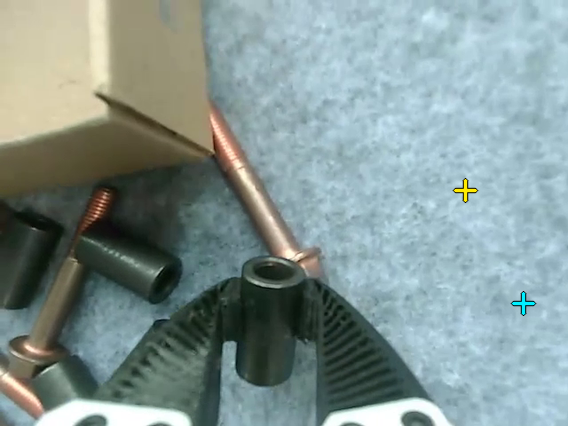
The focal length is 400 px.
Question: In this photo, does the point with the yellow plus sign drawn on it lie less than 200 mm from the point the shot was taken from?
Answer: yes

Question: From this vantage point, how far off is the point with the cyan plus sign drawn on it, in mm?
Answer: about 123 mm

